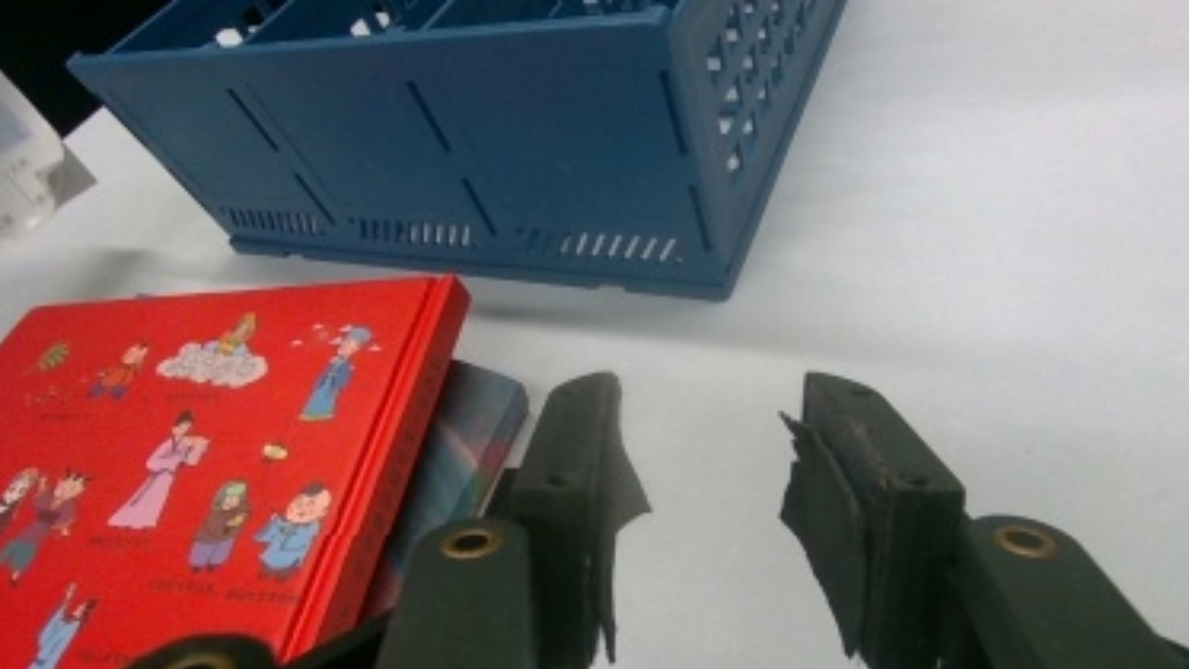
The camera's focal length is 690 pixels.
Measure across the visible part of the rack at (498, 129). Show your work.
Real size: about 26.2 cm
Opposite edges: (151, 151), (785, 151)
Size in pixels = 785 - 151 = 634 px
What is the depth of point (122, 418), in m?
0.203
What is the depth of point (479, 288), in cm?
27.0
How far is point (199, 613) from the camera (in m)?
0.158
